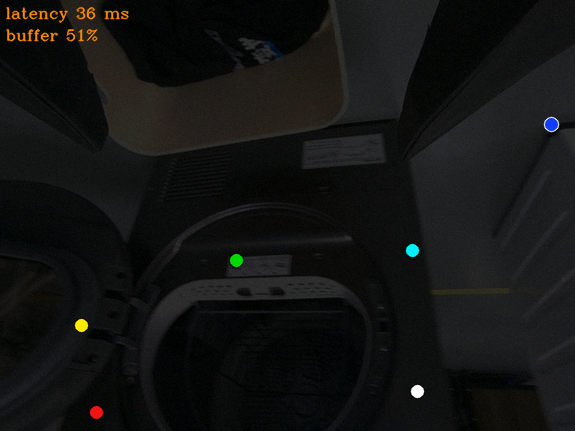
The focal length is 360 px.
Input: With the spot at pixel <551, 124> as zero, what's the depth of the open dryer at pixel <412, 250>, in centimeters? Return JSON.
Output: {"answer_cm": -14.9}
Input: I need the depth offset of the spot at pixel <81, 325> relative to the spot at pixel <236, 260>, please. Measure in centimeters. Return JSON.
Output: {"answer_cm": -13.6}
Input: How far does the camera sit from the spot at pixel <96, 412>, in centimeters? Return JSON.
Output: {"answer_cm": 55.7}
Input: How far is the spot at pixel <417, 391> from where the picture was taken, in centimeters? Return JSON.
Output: {"answer_cm": 49.4}
